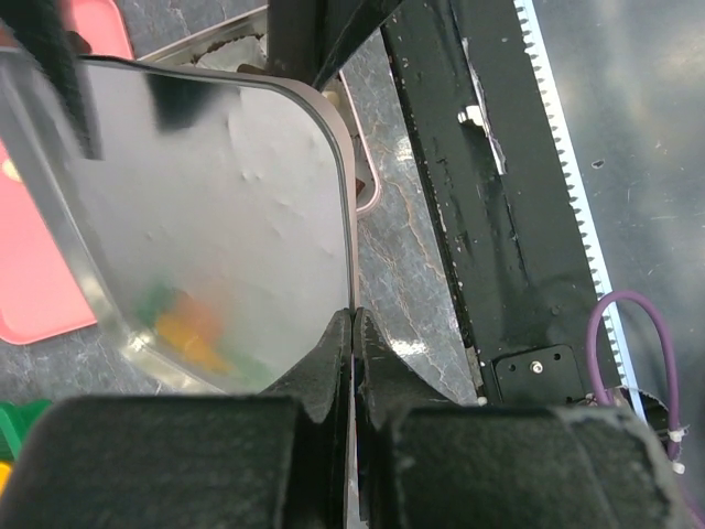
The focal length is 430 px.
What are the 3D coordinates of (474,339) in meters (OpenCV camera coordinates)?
(0.105, 0.067, 0.392)

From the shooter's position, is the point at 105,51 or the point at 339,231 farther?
the point at 105,51

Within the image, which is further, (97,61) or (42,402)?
(42,402)

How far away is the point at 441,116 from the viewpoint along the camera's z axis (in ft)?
1.271

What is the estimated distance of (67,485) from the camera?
1.19 inches

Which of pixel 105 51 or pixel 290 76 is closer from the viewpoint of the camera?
pixel 290 76

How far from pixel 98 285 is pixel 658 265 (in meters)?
0.432

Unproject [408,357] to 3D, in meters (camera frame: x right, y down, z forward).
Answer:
(0.045, 0.085, 0.399)

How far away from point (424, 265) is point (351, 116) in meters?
0.152

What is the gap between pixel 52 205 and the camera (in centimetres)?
22.2

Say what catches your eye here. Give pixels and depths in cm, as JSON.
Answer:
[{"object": "shiny tin lid", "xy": [220, 198], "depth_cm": 15.5}]

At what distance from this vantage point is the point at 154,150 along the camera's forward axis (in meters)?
0.158

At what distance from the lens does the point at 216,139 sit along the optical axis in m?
0.138

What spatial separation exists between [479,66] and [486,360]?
26.4 centimetres

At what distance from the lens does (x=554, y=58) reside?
1.233 ft

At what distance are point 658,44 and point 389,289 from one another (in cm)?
31.4

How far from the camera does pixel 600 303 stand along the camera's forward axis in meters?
0.307

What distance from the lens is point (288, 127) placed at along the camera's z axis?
119 mm
